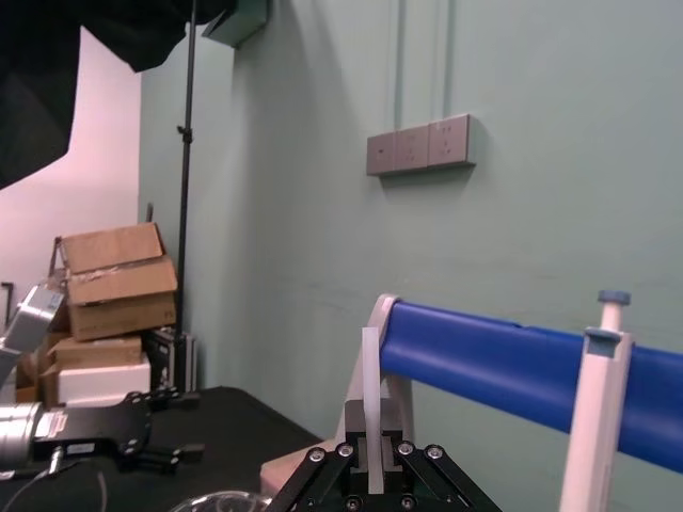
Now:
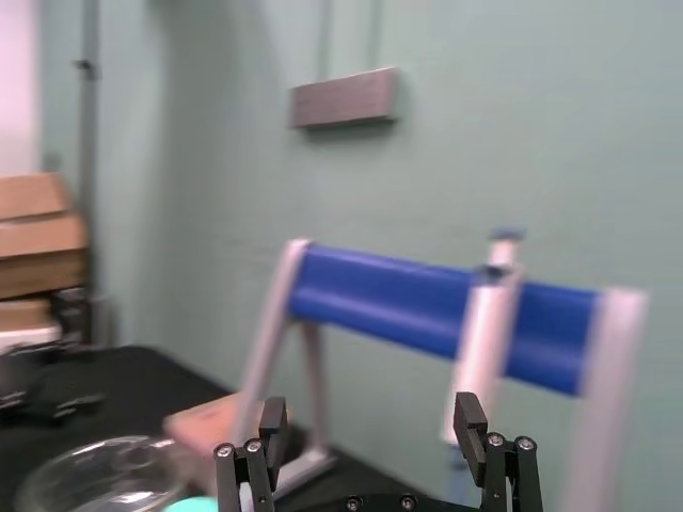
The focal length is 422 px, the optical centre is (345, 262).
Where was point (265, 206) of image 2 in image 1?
[342, 251]
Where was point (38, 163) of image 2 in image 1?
[137, 215]
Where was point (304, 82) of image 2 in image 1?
[378, 132]
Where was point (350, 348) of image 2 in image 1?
[431, 394]
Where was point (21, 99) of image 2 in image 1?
[126, 159]
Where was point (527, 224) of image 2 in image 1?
[622, 268]
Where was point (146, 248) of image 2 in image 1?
[230, 290]
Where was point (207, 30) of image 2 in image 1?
[286, 90]
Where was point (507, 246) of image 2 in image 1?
[613, 311]
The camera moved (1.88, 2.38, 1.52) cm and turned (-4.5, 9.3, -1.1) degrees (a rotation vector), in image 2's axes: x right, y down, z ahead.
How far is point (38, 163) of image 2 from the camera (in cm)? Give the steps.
Same point in image 1: (137, 215)
Lens distortion: small
Corrected for the turn = (137, 215) rotated by (4.5, -9.3, 1.1) degrees = (41, 169)
Shift in y = 169 − 163 = 6 px, too small to triangulate
Depth ≈ 228.0 cm
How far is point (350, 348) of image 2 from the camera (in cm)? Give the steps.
Same point in image 1: (431, 394)
Lens distortion: small
Corrected for the turn = (431, 394) rotated by (4.5, -9.3, 1.1) degrees = (358, 357)
Shift in y = 357 − 348 = 9 px, too small to triangulate
Depth ≈ 88.1 cm
